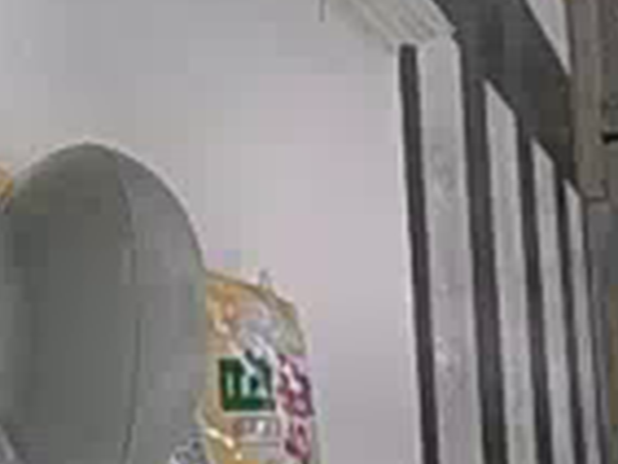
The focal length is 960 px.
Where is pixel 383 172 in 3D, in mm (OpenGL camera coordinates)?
(48, 39, -659)

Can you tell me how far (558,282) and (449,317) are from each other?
2.137 meters

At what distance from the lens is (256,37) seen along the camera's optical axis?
1.669ft

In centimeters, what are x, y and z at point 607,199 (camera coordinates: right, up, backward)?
(197.8, 20.5, -664.1)

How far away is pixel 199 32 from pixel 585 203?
20.961 feet

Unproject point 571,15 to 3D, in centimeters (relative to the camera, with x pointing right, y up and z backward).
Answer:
(176.1, 145.8, -680.7)

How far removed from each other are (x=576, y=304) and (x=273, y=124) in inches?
222.90

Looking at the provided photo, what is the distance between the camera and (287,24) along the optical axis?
1.795ft

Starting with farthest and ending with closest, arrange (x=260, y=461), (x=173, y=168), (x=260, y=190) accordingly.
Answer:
(x=260, y=190) → (x=173, y=168) → (x=260, y=461)

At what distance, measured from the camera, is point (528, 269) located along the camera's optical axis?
470.4cm

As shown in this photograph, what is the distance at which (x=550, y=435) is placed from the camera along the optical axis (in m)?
4.788

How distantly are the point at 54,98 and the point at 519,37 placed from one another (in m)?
5.058

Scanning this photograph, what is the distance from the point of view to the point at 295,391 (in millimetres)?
352

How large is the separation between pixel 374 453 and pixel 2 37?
357 mm

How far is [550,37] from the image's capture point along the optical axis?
604.5 cm

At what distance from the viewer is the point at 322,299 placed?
0.539m

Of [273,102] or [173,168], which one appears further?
[273,102]

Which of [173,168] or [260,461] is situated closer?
[260,461]

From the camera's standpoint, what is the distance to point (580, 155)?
6.459 meters

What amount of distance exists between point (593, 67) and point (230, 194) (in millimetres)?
6671

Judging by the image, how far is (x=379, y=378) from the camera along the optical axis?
0.603 meters

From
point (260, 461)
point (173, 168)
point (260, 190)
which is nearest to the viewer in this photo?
point (260, 461)

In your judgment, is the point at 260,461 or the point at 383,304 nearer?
the point at 260,461
